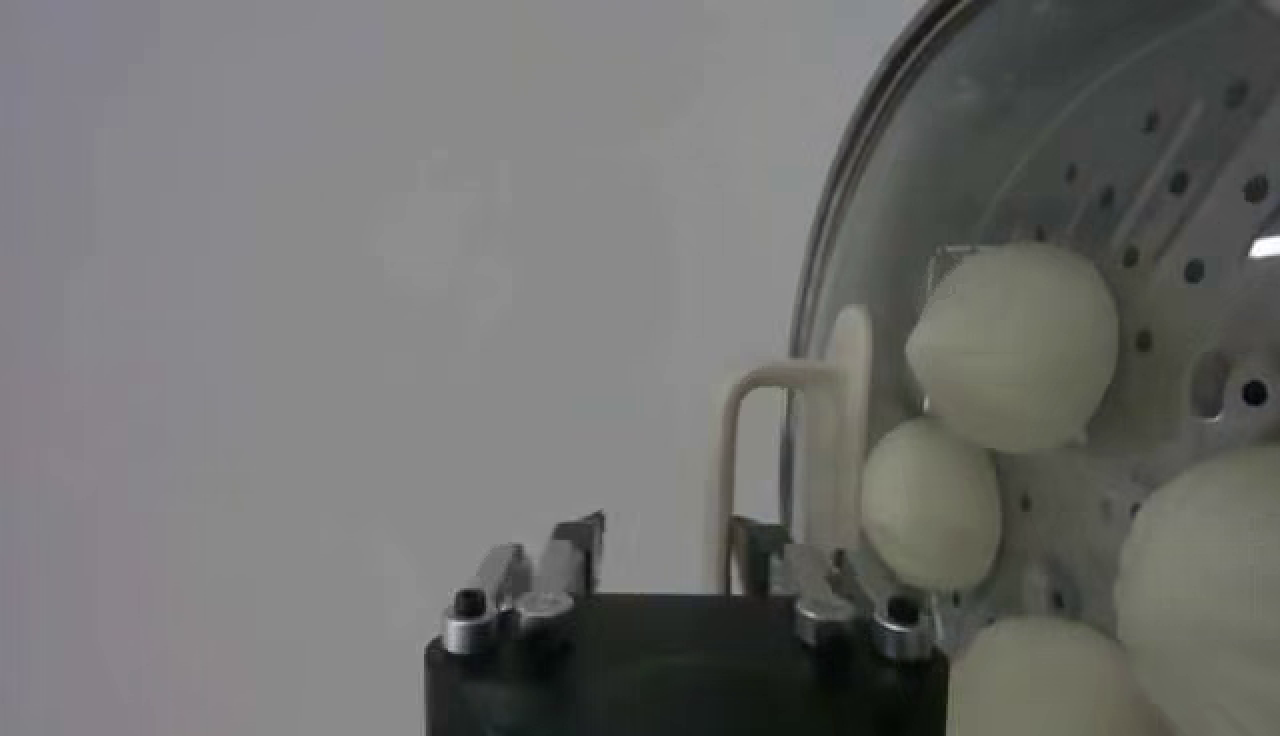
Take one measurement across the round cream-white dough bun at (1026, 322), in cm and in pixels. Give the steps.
Real size ≈ 7.2 cm
Endpoints: (969, 438), (1063, 250)
Size in pixels = √((1063 − 969)² + (438 − 250)²) = 210 px
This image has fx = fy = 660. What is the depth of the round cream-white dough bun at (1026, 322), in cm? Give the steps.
Distance from the camera = focal length × real size / size in pixels = 660 × 7.2 / 210 = 22.6 cm
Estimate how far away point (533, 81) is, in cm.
47.6
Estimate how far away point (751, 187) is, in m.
0.493
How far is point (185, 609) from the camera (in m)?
0.506
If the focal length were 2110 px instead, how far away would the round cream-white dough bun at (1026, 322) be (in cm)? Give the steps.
Distance from the camera = focal length × real size / size in pixels = 2110 × 7.2 / 210 = 72.3 cm
